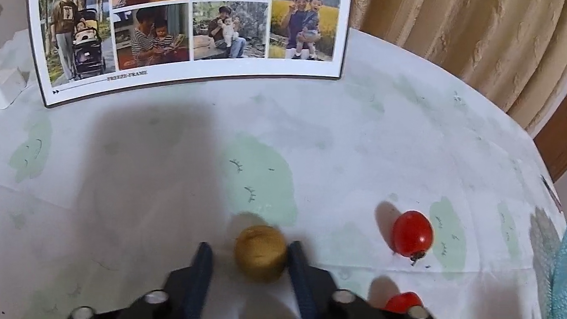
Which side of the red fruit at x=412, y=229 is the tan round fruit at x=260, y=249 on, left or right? left
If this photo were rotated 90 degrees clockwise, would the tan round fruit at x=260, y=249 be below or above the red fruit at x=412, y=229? above
